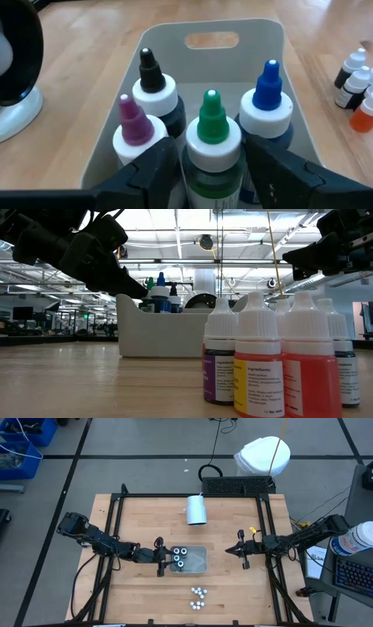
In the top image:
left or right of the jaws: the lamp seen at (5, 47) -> left
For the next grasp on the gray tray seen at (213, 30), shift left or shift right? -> right
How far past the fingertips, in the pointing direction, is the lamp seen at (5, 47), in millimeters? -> about 126 mm
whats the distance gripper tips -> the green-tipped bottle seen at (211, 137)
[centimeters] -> about 1.2 cm
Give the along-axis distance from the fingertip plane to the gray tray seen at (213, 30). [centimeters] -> about 14.6 cm
